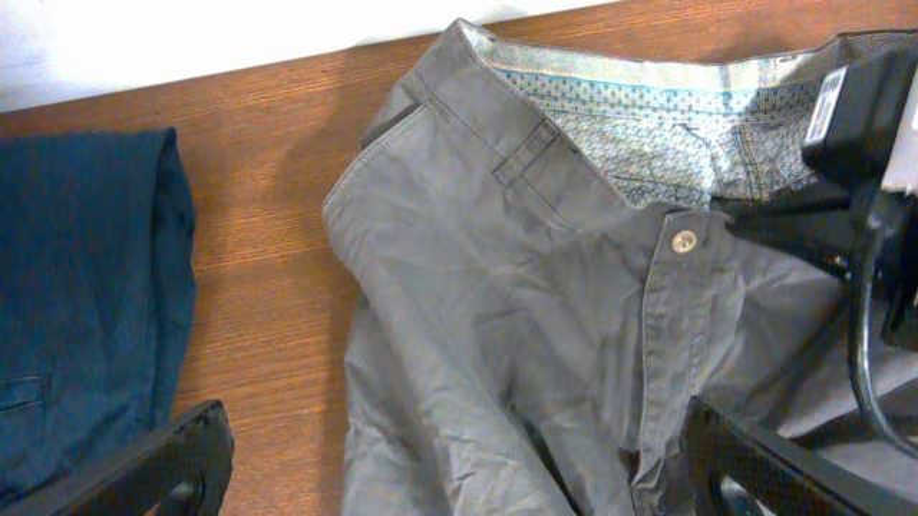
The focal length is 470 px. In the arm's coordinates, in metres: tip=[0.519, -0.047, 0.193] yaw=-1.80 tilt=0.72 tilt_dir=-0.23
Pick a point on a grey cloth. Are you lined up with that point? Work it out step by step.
Grey cloth: pixel (571, 306)
Going straight down, the gripper lands at: (456, 401)
Gap right in the picture ≈ 0.074 m
Gap up in the picture ≈ 0.058 m
Picture right, in the arm's axes = (cos(yaw), sin(yaw)) = (cos(-1.80), sin(-1.80)) = (-0.227, -0.974)
Picture up, in the arm's axes = (-sin(yaw), cos(yaw)) = (0.974, -0.227)
Move = gap right * picture right + gap up * picture up = 0.074 * (-0.227, -0.974) + 0.058 * (0.974, -0.227) = (0.040, -0.085) m
Target = tip + move = (0.519, -0.047) + (0.040, -0.085) = (0.559, -0.132) m
Distance to move = sqrt(0.040^2 + (-0.085)^2) = 0.094 m
Lined up (within 0.02 m)? 0.094 >= 0.02, so no
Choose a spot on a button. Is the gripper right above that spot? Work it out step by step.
Button: pixel (683, 241)
Going straight down, the gripper lands at: (456, 401)
Gap right in the picture ≈ 0.140 m
Gap up in the picture ≈ 0.095 m
Picture right, in the arm's axes = (cos(yaw), sin(yaw)) = (cos(-1.80), sin(-1.80)) = (-0.227, -0.974)
Picture up, in the arm's axes = (-sin(yaw), cos(yaw)) = (0.974, -0.227)
Move = gap right * picture right + gap up * picture up = 0.140 * (-0.227, -0.974) + 0.095 * (0.974, -0.227) = (0.061, -0.158) m
Target = tip + move = (0.519, -0.047) + (0.061, -0.158) = (0.580, -0.205) m
Distance to move = sqrt(0.061^2 + (-0.158)^2) = 0.169 m
Lined up (within 0.02 m)? 0.169 >= 0.02, so no
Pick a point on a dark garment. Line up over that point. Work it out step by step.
Dark garment: pixel (96, 209)
Going straight down, the gripper lands at: (456, 401)
Gap right in the picture ≈ -0.204 m
Gap up in the picture ≈ 0.100 m
Picture right, in the arm's axes = (cos(yaw), sin(yaw)) = (cos(-1.80), sin(-1.80)) = (-0.227, -0.974)
Picture up, in the arm's axes = (-sin(yaw), cos(yaw)) = (0.974, -0.227)
Move = gap right * picture right + gap up * picture up = -0.204 * (-0.227, -0.974) + 0.100 * (0.974, -0.227) = (0.144, 0.176) m
Target = tip + move = (0.519, -0.047) + (0.144, 0.176) = (0.663, 0.129) m
Distance to move = sqrt(0.144^2 + 0.176^2) = 0.227 m
Lined up already (within 0.02 m)? 0.227 >= 0.02, so no
